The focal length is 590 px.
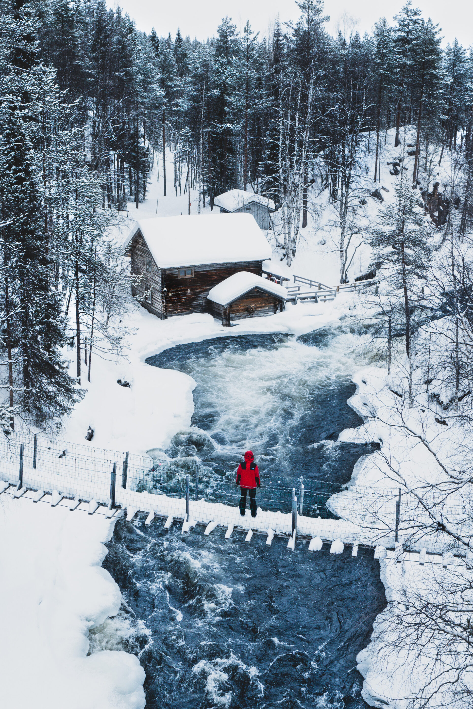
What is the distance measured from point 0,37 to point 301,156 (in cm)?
2688

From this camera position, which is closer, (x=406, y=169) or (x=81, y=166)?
(x=81, y=166)

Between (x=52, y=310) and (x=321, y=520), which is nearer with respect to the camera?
(x=321, y=520)

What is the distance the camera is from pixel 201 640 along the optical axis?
40.8 ft

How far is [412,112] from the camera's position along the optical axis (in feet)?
189

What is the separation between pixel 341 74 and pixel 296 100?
25.8 ft

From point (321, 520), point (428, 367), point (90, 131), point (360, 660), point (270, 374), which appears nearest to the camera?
point (360, 660)

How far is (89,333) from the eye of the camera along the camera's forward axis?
26.8 m

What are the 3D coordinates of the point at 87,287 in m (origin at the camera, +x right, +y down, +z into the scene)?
(-5.52, -2.47, 21.75)

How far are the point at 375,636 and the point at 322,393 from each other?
14379 mm

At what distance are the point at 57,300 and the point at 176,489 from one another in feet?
23.7

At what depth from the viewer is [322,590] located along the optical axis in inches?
550

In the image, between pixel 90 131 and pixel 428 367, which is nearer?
pixel 428 367

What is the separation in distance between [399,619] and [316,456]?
12.8 meters

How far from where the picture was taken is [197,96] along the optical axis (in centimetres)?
5241

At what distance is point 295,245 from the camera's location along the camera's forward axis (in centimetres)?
4462

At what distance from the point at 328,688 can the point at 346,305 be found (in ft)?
91.1

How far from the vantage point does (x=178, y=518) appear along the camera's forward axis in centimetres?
1465

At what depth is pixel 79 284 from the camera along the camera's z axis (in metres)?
21.7

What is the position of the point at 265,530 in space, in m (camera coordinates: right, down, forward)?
(0.70, 4.31, 14.30)

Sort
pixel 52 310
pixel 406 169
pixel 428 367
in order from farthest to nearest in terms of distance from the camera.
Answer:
pixel 406 169 → pixel 428 367 → pixel 52 310

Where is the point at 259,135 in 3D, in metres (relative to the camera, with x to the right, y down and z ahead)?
(2.18, -20.52, 54.78)

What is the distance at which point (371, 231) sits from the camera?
87.4ft
